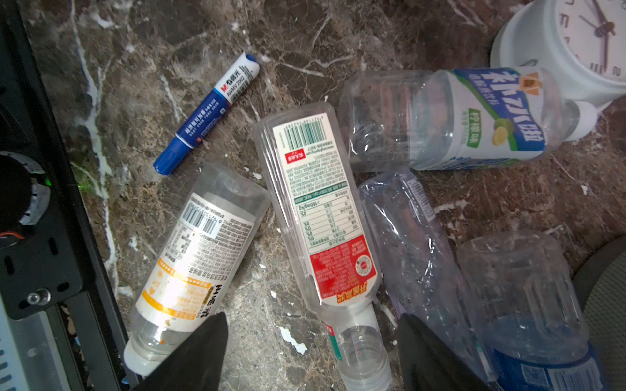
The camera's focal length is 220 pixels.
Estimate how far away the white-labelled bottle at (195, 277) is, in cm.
15.0
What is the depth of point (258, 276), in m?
0.20
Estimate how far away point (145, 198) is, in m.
0.21
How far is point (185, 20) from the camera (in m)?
0.22
